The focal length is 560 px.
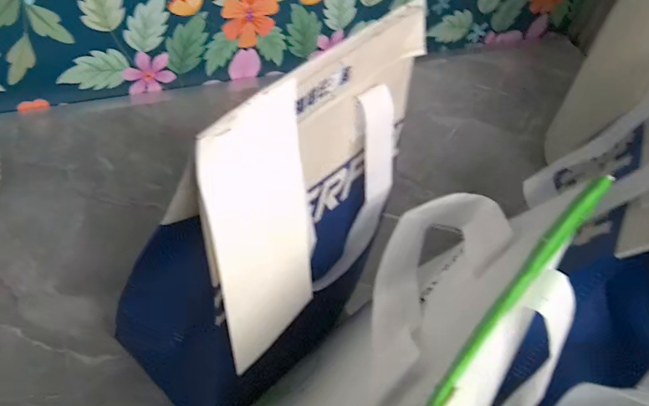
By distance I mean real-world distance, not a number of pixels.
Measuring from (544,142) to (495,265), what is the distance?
1.721 ft

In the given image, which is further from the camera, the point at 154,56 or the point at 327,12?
the point at 327,12

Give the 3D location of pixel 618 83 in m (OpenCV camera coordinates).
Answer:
(0.308, -0.119, 0.608)

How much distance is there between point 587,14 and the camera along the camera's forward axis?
91.8cm

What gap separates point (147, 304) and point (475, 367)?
0.239 m

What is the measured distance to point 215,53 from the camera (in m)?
0.664

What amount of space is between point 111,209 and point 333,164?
279 millimetres

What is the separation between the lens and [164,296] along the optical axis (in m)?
0.360

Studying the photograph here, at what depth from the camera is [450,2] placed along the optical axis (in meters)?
0.781

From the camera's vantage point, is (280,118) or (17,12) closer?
(280,118)

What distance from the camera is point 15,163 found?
548 mm

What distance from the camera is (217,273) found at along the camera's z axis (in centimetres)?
28.9

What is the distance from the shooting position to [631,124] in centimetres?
44.4

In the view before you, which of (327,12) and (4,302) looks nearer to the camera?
(4,302)

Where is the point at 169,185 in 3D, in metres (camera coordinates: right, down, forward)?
(-0.163, -0.017, 0.574)

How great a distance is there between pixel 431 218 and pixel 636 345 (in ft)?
0.542

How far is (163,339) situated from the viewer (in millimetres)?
393
